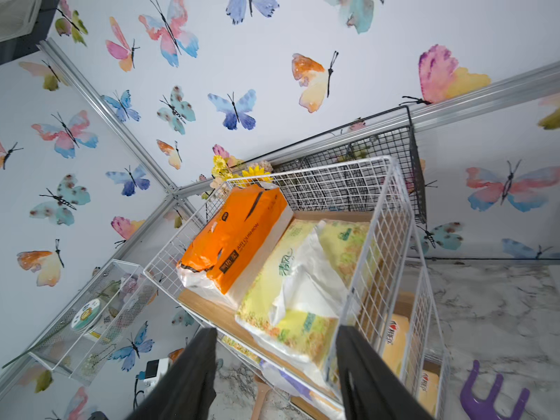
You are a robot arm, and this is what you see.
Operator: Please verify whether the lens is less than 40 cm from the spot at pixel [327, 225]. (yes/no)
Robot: yes
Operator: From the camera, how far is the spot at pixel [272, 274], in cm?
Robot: 22.6 cm
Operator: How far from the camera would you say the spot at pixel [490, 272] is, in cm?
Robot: 56.9 cm
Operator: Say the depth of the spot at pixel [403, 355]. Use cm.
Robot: 27.3 cm
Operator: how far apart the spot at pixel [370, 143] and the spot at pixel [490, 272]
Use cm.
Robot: 41.0 cm
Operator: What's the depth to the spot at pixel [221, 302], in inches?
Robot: 11.4 in
